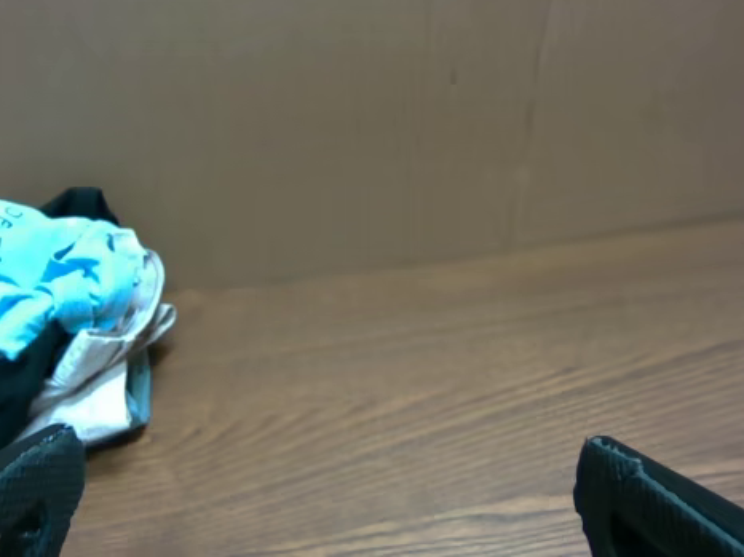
I need the distance between the fingertips and the garment at (0,268). A rough figure will do. 42 centimetres
